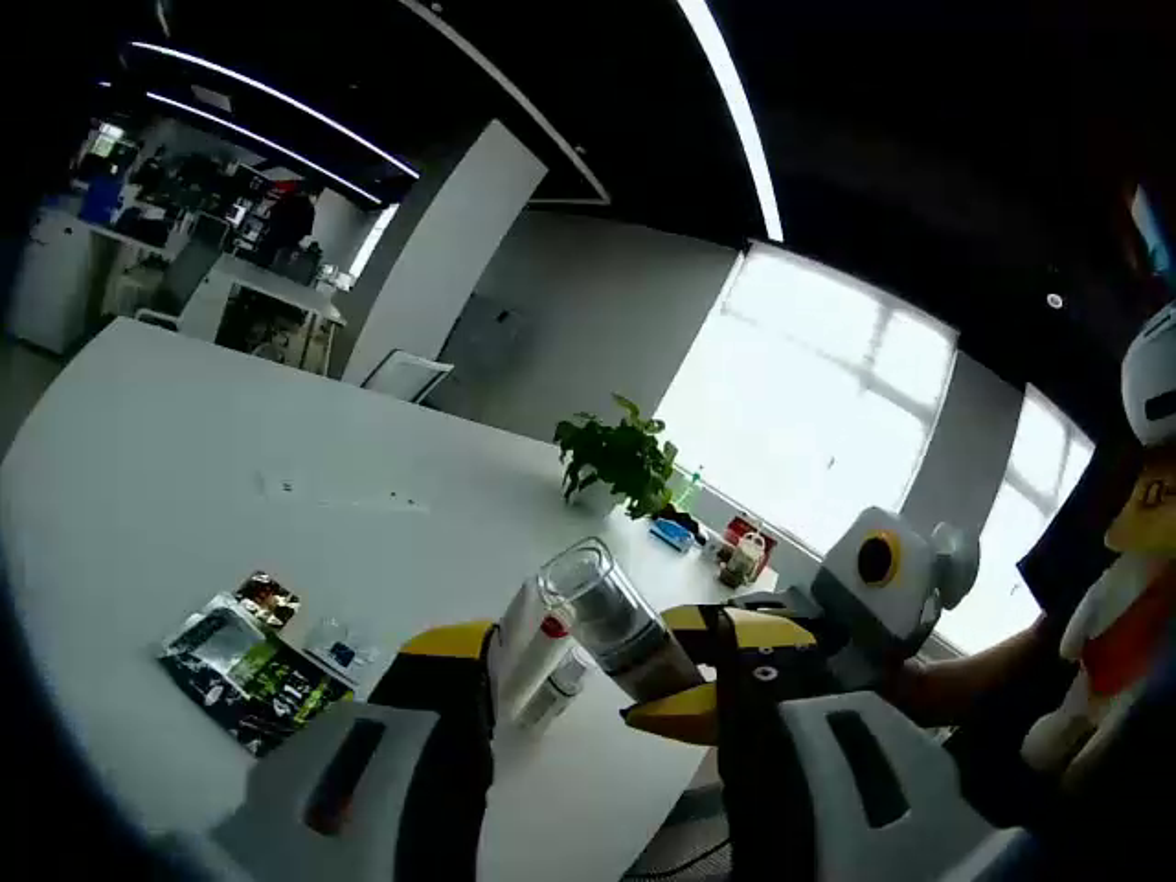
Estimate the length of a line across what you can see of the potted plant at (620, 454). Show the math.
Physical size ≈ 35.1 cm
Edges: (555, 437), (672, 469)
Size in pixels = sqrt((672 - 555)^2 + (469 - 437)^2) = 121 px
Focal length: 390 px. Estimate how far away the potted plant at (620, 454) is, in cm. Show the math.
Distance from the camera = focal length * physical size / size in pixels = 390 * 35.1 / 121 = 113.1 cm
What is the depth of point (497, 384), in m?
3.337
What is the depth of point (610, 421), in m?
2.826
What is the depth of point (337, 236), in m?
3.842
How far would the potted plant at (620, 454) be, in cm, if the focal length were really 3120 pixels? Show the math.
Distance from the camera = focal length * physical size / size in pixels = 3120 * 35.1 / 121 = 905.1 cm
